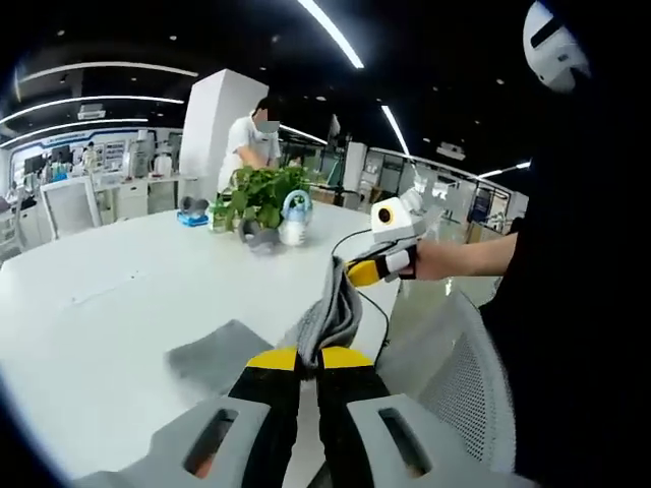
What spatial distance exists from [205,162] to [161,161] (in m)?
0.807

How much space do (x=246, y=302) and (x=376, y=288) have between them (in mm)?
378

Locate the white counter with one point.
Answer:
(91, 315)

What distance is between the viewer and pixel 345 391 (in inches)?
2.49

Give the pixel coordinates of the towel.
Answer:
(323, 316)

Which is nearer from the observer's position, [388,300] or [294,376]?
[294,376]

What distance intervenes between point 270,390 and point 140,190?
116.13 inches

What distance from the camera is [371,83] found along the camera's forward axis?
271.8 cm

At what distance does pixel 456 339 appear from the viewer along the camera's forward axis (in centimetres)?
24.2

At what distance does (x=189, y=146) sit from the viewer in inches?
117.76

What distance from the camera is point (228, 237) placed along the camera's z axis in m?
0.796

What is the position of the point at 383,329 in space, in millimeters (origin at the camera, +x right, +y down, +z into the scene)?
(150, 186, 447)

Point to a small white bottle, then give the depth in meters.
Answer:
(295,215), 0.785 meters

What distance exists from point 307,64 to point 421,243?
358.8 cm

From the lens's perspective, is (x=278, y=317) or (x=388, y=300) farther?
(x=388, y=300)

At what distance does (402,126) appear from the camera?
405.6cm

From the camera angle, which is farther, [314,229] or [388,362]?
[314,229]

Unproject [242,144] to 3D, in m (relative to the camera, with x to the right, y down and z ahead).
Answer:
(-0.544, -0.743, 1.370)

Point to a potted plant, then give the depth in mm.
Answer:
[256, 199], 756 mm

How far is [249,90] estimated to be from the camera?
2.932 m

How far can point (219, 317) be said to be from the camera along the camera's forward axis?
391 millimetres
